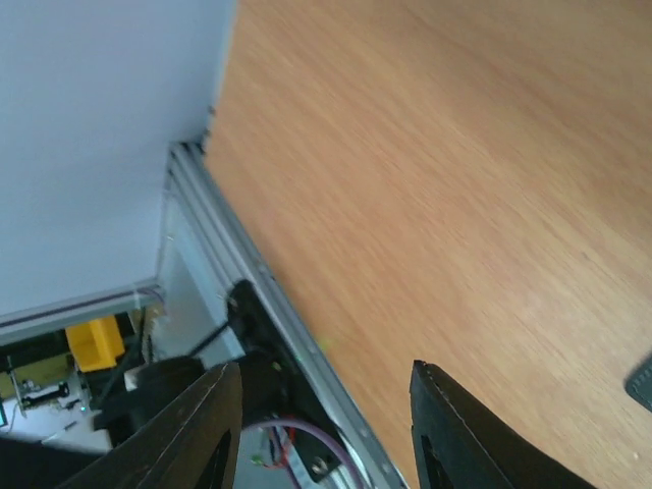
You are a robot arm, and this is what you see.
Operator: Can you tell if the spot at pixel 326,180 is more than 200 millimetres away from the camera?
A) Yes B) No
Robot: A)
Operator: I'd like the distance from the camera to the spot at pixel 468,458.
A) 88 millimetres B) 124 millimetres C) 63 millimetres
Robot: C)
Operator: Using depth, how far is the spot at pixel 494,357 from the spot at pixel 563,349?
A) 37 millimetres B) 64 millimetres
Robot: A)
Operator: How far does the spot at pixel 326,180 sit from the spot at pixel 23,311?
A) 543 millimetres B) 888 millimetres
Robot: A)
